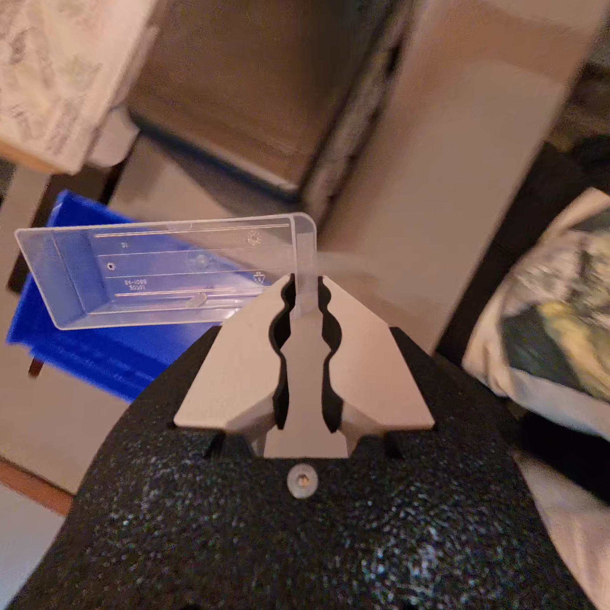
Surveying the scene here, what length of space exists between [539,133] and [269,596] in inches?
22.21

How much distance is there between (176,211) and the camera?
417 mm

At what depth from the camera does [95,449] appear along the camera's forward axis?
1.433ft

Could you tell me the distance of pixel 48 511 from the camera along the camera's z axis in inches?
16.51

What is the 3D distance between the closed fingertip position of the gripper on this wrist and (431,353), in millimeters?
323

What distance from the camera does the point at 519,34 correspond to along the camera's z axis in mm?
372

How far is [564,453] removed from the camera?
394 millimetres

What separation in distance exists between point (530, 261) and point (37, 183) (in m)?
0.814

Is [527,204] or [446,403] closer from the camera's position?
[446,403]

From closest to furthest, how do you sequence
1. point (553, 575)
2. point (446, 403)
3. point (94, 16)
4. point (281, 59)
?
point (553, 575) < point (446, 403) < point (281, 59) < point (94, 16)

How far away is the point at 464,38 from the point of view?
1.240ft

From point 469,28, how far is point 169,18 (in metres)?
0.435

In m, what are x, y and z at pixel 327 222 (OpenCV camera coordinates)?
(0.035, -0.129, 0.399)

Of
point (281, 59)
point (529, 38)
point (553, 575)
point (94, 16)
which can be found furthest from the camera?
point (529, 38)

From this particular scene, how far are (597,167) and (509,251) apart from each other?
3.119 feet

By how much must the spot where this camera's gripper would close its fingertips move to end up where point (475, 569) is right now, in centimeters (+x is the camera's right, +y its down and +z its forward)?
(2.7, 5.6, -11.3)

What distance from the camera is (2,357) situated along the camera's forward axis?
17.49 inches

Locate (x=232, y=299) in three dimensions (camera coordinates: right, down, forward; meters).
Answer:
(-0.046, -0.004, 0.163)

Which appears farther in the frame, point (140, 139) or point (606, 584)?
point (140, 139)

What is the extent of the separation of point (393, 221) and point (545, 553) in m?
0.399

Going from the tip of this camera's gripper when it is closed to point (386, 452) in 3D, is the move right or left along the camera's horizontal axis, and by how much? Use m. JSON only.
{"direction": "right", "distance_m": 0.020}

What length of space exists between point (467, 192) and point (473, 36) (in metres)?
0.227

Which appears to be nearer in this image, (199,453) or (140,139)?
(199,453)

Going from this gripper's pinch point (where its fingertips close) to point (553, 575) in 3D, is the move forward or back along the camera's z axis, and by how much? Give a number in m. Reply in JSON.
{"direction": "back", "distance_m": 0.111}

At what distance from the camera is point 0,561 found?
428 mm

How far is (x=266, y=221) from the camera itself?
0.143 meters

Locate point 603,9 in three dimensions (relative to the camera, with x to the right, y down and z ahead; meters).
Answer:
(0.422, -0.418, 0.362)
